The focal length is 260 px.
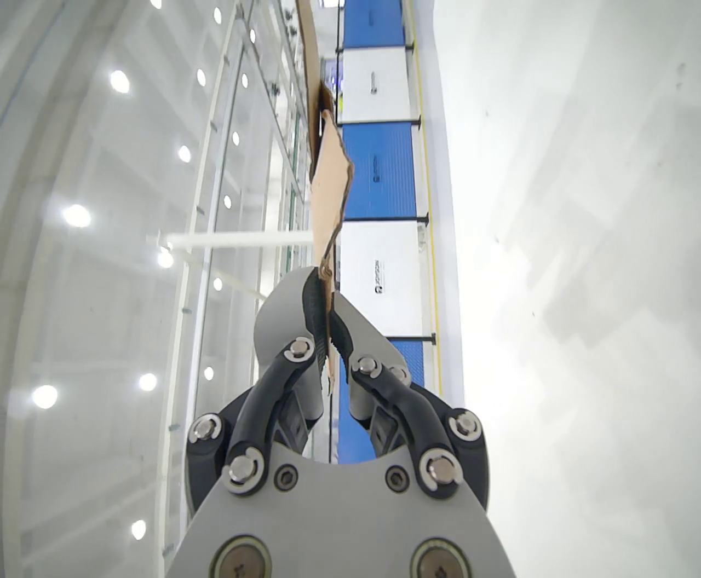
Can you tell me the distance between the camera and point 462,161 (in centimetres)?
42.7

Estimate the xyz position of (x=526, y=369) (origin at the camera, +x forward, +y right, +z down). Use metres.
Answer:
(0.262, 0.189, 0.076)

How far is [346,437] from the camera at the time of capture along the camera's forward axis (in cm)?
256.0

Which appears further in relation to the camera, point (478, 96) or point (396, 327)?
point (396, 327)

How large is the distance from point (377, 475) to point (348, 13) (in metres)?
5.72

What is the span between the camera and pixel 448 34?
0.46 metres

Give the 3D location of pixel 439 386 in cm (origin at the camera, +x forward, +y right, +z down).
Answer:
(253.3, 95.8, 88.4)

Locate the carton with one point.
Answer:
[328,179]

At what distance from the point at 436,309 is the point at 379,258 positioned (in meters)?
0.82

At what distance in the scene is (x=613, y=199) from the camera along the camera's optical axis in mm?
166

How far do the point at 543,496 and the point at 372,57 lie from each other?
5109 millimetres

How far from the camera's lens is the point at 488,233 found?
1.143 ft

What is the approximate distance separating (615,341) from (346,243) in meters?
2.93

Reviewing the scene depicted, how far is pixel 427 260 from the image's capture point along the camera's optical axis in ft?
9.36

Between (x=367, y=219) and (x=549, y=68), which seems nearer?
(x=549, y=68)

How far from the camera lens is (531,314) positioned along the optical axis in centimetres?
25.7

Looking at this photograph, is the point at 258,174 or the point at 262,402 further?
the point at 258,174

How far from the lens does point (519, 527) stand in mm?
248
